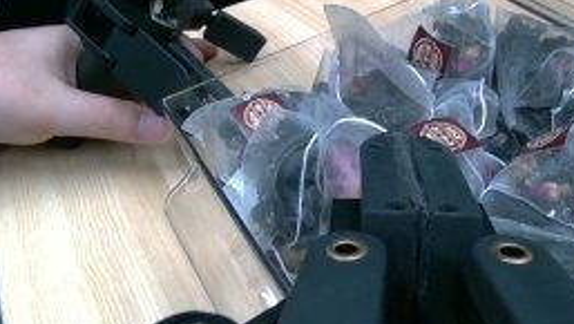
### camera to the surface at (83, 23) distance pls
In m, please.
About 0.263 m from the camera.

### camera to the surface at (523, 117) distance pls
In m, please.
About 0.182 m from the camera.

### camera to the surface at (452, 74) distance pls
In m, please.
About 0.187 m from the camera.

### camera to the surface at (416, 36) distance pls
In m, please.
About 0.196 m from the camera.

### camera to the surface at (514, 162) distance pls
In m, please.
About 0.148 m from the camera.

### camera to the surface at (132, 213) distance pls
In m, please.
About 0.282 m from the camera.

